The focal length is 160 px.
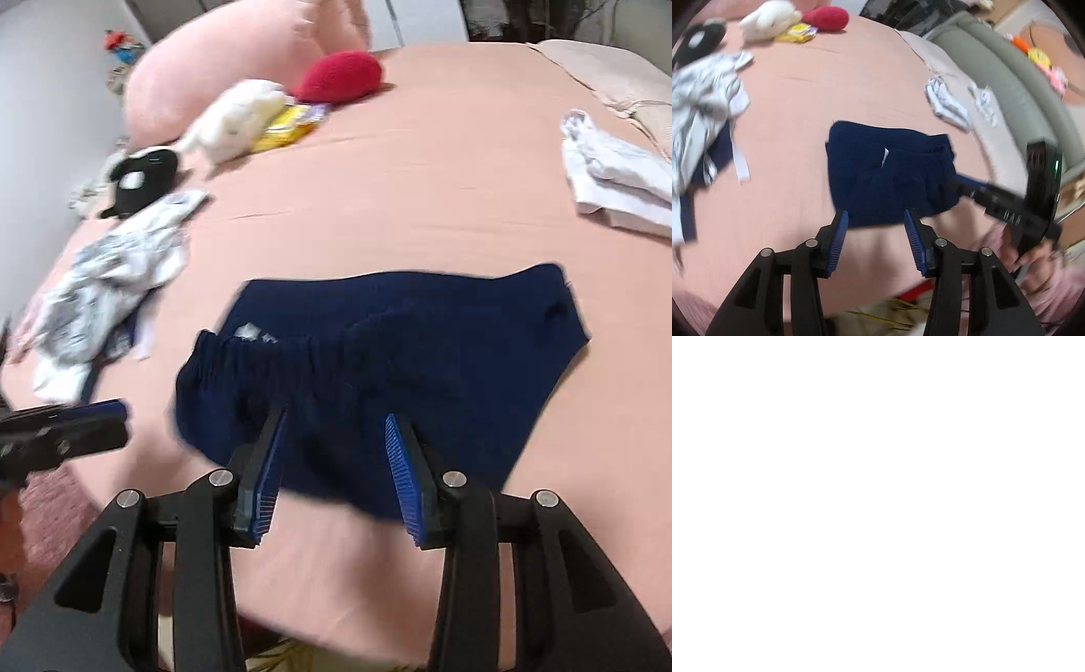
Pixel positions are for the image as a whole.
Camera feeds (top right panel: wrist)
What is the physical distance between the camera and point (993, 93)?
694 millimetres

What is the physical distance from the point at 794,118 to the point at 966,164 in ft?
1.287

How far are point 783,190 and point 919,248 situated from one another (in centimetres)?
14.6

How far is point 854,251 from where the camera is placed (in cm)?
16.0

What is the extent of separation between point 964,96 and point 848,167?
2.224 ft

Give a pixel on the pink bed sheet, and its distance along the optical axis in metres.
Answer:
(827, 85), 0.257 metres

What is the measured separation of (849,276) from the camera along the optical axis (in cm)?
14.4

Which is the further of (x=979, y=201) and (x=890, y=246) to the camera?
(x=890, y=246)

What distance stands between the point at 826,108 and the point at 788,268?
230 millimetres

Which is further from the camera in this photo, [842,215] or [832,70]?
[832,70]

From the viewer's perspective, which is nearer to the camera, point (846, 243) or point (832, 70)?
point (846, 243)

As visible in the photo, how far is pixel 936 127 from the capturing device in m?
0.367

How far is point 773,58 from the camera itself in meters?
0.229

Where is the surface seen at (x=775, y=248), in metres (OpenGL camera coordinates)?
(-0.098, -0.075, -0.122)

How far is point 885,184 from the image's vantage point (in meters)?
0.189

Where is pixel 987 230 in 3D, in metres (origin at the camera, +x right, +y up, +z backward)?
(0.273, -0.141, -0.297)

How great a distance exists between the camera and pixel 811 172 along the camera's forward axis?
6.95 inches

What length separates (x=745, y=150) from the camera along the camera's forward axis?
144mm

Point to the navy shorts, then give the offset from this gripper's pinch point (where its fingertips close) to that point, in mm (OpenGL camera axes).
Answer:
(889, 171), offset (18, 37, -69)
